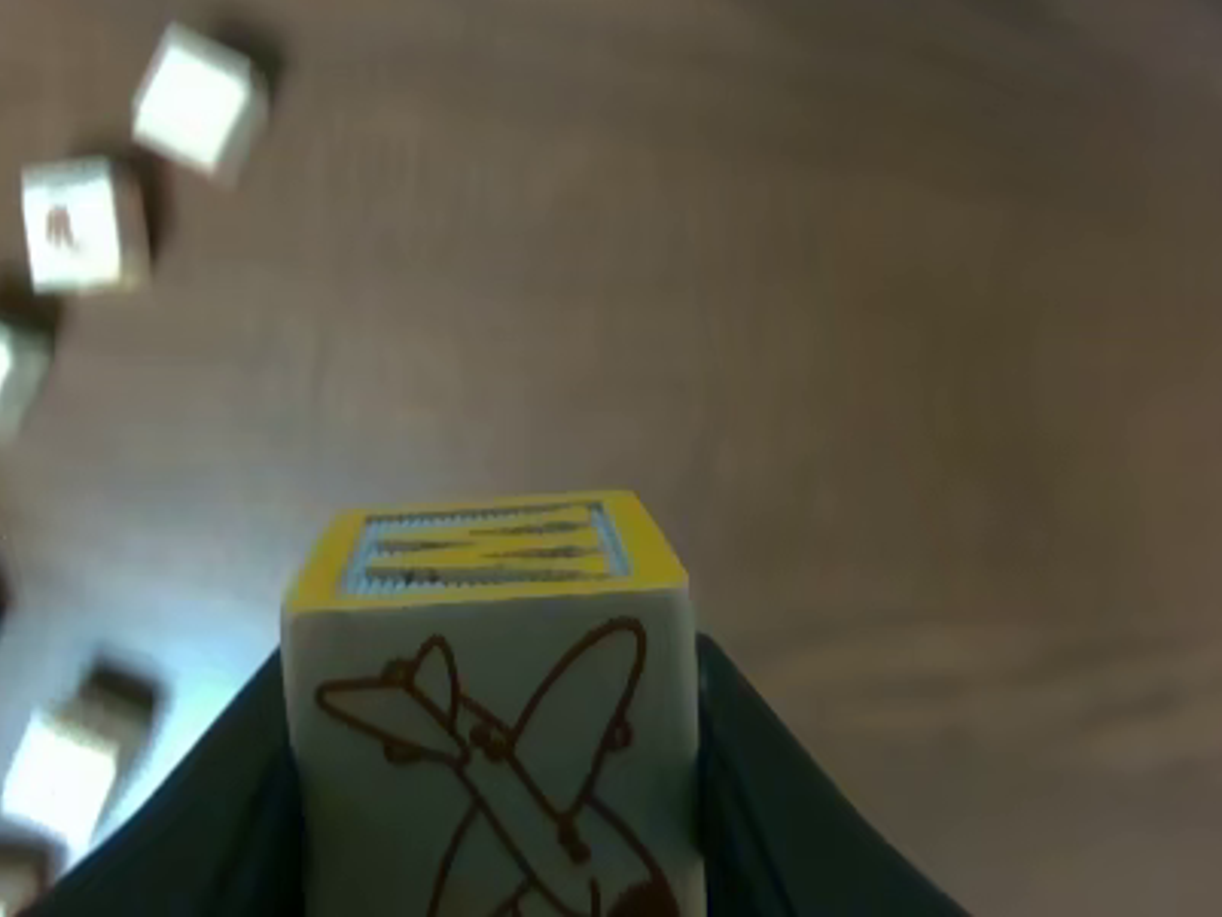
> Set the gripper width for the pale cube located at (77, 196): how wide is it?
Probably around 3.5 cm.
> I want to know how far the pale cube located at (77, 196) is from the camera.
Roughly 31.3 cm.
